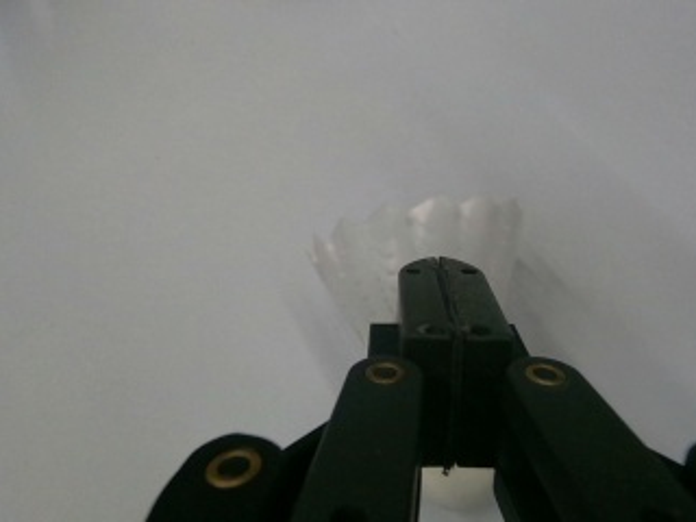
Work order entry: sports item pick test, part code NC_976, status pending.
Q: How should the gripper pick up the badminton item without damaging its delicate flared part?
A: Grip it gently by the rounded base.
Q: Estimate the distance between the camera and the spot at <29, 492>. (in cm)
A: 16.0
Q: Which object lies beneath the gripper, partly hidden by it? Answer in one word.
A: shuttlecock
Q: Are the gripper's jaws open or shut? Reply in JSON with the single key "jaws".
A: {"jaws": "shut"}
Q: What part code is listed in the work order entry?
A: NC_976
